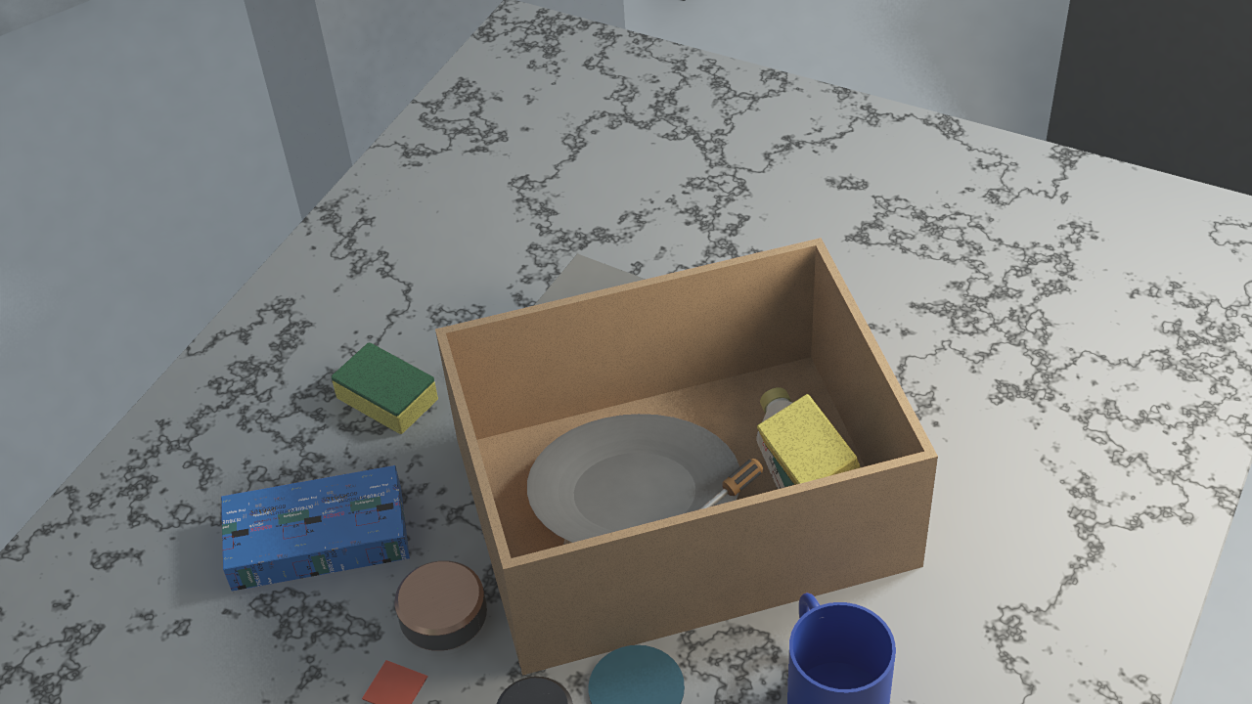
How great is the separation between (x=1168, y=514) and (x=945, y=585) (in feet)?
0.788

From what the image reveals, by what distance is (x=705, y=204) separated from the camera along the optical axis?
198.6 centimetres

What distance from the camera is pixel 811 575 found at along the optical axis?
61.96 inches

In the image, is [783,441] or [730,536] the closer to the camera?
[730,536]

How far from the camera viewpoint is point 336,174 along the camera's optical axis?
101.72 inches

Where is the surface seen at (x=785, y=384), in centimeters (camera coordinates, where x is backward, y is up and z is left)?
(-178.2, -3.5, -17.1)

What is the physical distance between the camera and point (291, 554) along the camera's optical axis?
1.621 meters

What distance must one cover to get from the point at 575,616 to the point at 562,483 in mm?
187

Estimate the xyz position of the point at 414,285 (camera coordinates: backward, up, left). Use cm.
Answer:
(-192.0, 7.7, 24.3)

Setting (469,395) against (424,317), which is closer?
(469,395)

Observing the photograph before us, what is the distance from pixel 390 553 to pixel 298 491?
0.117m

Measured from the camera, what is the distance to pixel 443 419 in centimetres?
177.8

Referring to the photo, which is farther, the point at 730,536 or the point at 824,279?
the point at 824,279

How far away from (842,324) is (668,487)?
0.237 m

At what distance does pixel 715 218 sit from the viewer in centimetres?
196.9

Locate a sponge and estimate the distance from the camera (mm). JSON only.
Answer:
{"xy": [806, 443], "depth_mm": 1589}

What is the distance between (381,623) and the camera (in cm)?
160.7

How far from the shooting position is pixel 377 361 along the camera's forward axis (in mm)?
1792
